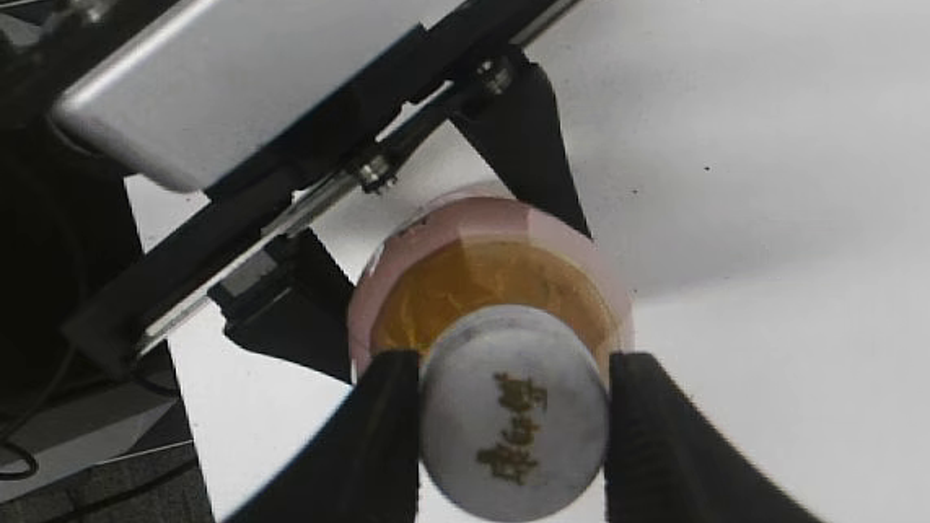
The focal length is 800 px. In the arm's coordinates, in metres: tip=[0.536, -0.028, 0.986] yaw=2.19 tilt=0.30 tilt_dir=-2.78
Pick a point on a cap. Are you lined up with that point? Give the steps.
Cap: pixel (513, 411)
Going straight down, the gripper lands at: (517, 414)
Gap right in the image: about -0.002 m
Gap up in the image: about 0.005 m
Image right, in the arm's axes = (cos(yaw), sin(yaw)) = (cos(2.19), sin(2.19)) = (-0.580, 0.814)
Image up, in the arm's axes = (-sin(yaw), cos(yaw)) = (-0.814, -0.580)
Move = gap right * image right + gap up * image up = -0.002 * (-0.580, 0.814) + 0.005 * (-0.814, -0.580) = (-0.003, -0.005) m
Target = tip + move = (0.536, -0.028) + (-0.003, -0.005) = (0.533, -0.033) m
Distance to move = sqrt((-0.003)^2 + (-0.005)^2) = 0.006 m
Lined up (within 0.02 m)? 0.006 < 0.02, so yes
